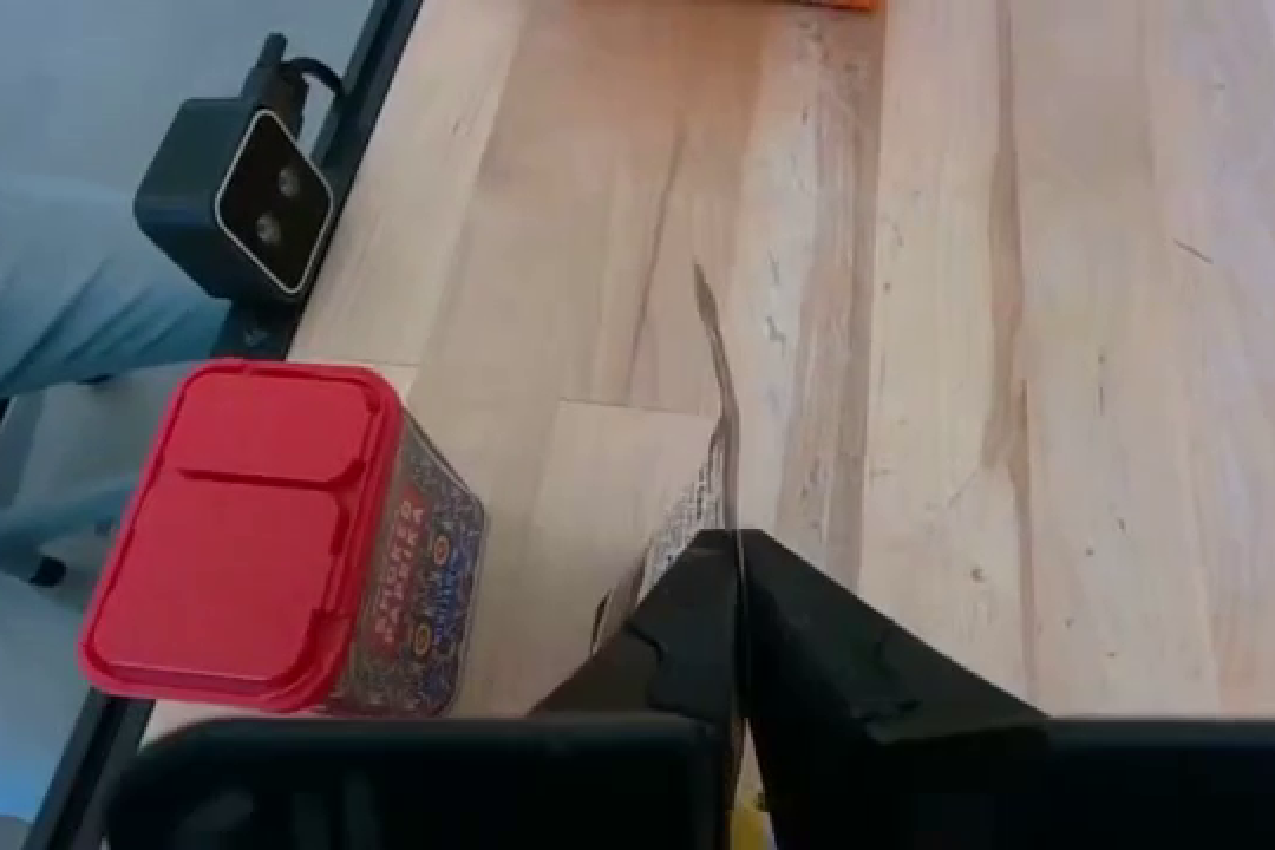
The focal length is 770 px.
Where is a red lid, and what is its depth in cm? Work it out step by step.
Location: (227, 598)
Edges: (202, 698), (280, 365)
Size in pixels = sqrt((280 - 202)^2 + (698 - 365)^2) = 342 px
Real size: about 6.3 cm
Depth = focal length * real size / size in pixels = 770 * 6.3 / 342 = 14.2 cm
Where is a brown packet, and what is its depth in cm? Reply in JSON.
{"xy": [704, 508], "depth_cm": 21.8}
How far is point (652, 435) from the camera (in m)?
0.228
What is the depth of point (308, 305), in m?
0.250
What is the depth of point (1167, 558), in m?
0.209
